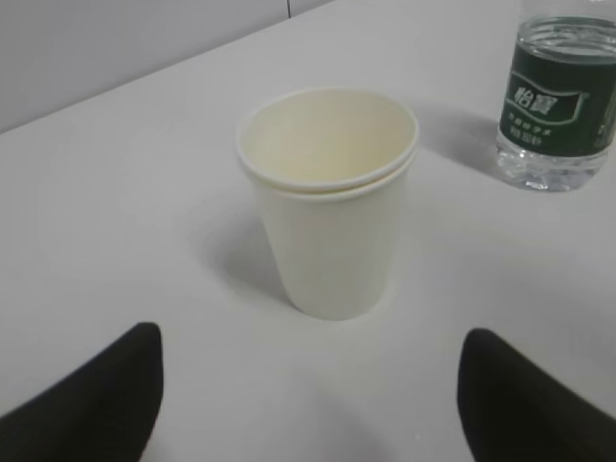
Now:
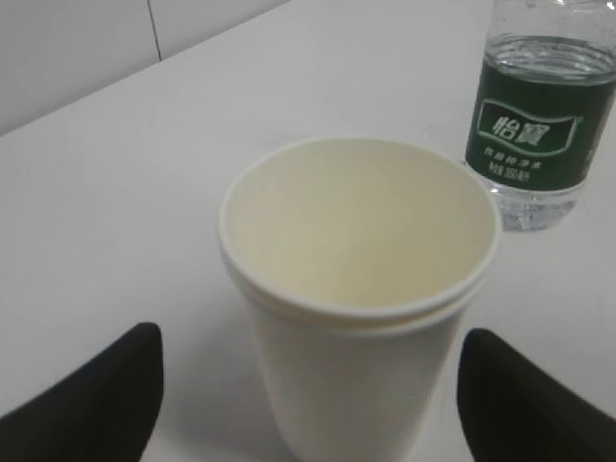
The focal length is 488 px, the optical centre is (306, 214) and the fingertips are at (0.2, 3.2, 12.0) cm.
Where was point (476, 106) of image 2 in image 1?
[509, 76]
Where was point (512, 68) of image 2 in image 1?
[533, 46]
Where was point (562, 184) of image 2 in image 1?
[574, 152]
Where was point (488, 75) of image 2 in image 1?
[517, 51]
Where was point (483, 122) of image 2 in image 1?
[510, 91]
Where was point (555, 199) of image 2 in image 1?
[567, 166]
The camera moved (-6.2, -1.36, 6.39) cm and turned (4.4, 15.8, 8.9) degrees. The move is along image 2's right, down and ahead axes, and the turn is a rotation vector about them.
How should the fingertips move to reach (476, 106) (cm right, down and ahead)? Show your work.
Match in image 1: (509, 76)
Lens distortion: small
Corrected for the turn = (509, 76) rotated by (-4.4, -15.8, -8.9) degrees = (344, 106)
Shift in x = 344 - 476 = -132 px
Pixels from centre = 344 - 306 = 38 px
Depth = (focal length * move right - pixels from centre * move ahead) / shift = (488 * (-6.2) - 38 * 6.39) / (-132) = (-3025.6 - 242.82) / (-132) = -3268.42 / (-132) = 24.8 cm
Right of the camera = (x - centre x) * depth / focal length = (476 - 306) * 24.8 / 488 = 8.6 cm
Down from the camera = (y - centre y) * depth / focal length = (106 - 214) * 24.8 / 488 = -5.5 cm
From the fingertips = (right, down, depth) - fingertips = (8.6, -5.5, 24.8) - (0.2, 3.2, 12.0) = (8.4, -8.7, 12.8) cm
Between the fingers? no
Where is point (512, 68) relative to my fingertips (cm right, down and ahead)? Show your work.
Match in image 1: (533, 46)
Lens distortion: small
Corrected for the turn = (533, 46) rotated by (-4.4, -15.8, -8.9) degrees = (359, 78)
Shift in x = 359 - 512 = -153 px
Pixels from centre = 359 - 306 = 53 px
Depth = (focal length * move right - pixels from centre * move ahead) / shift = (488 * (-6.2) - 53 * 6.39) / (-153) = (-3025.6 - 338.67) / (-153) = -3364.27 / (-153) = 22.0 cm
Right of the camera = (x - centre x) * depth / focal length = (512 - 306) * 22.0 / 488 = 9.3 cm
Down from the camera = (y - centre y) * depth / focal length = (68 - 214) * 22.0 / 488 = -6.6 cm
From the fingertips = (right, down, depth) - fingertips = (9.3, -6.6, 22.0) - (0.2, 3.2, 12.0) = (9.1, -9.8, 10.0) cm
Between the fingers? no
